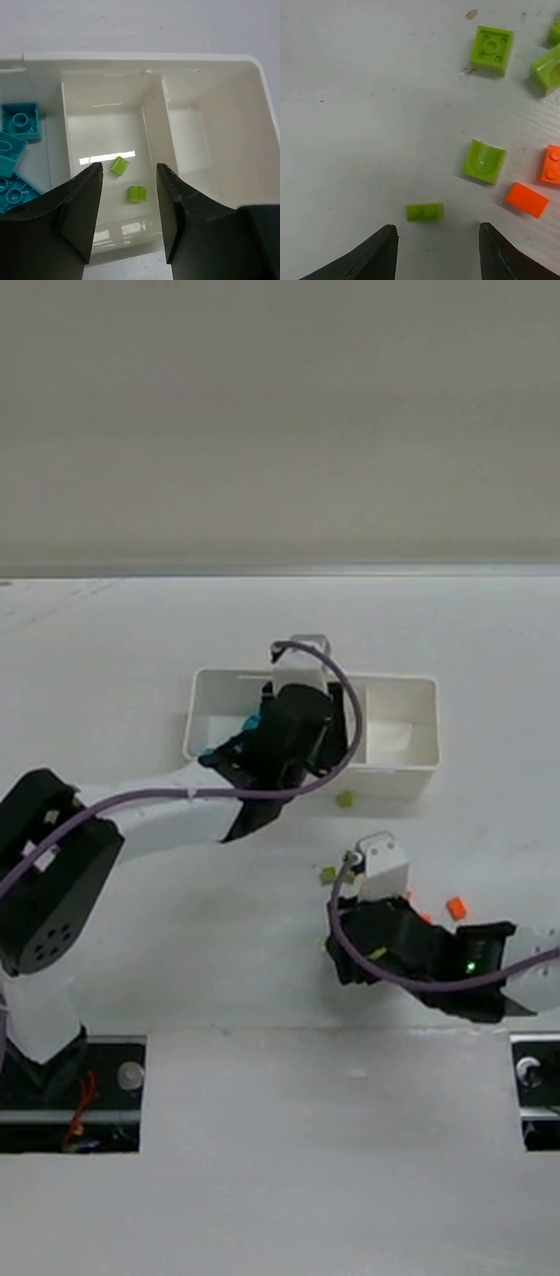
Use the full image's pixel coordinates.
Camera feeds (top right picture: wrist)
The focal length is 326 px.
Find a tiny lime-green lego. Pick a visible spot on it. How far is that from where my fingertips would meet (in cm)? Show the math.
Where the fingertips would meet: pixel (437, 230), depth ≈ 14.9 cm
Tiny lime-green lego: pixel (424, 212), depth ≈ 15.3 cm
Ahead = object depth − fingertip depth = 15.3 − 14.9 = 0.4 cm
Right of the fingertips ≈ -0.6 cm
Down from the fingertips ≈ -0.8 cm
Distance = √(ahead² + right² + down²) = √(0.4² + (-0.6)² + (-0.8)²) = 1.1 cm
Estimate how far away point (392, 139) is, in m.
0.16
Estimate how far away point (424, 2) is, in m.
0.16
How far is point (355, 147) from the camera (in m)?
0.17
